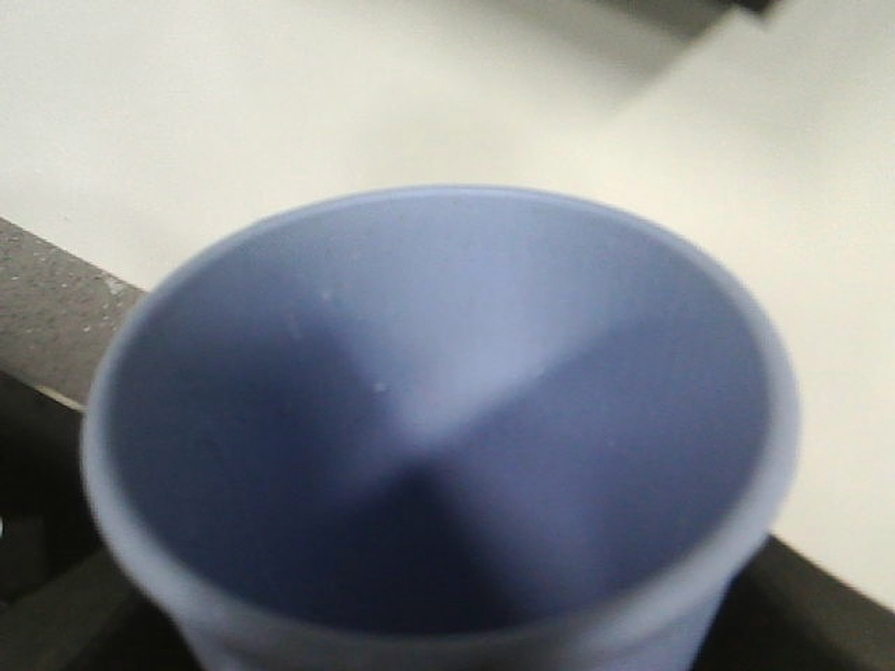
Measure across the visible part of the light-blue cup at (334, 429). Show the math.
Real size ≈ 8.4 cm
Endpoints: (83, 429), (797, 429)
Size in pixels = 797 - 83 = 714 px
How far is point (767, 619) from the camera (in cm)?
7.8
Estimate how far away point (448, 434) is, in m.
0.139
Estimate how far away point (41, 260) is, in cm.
45.4
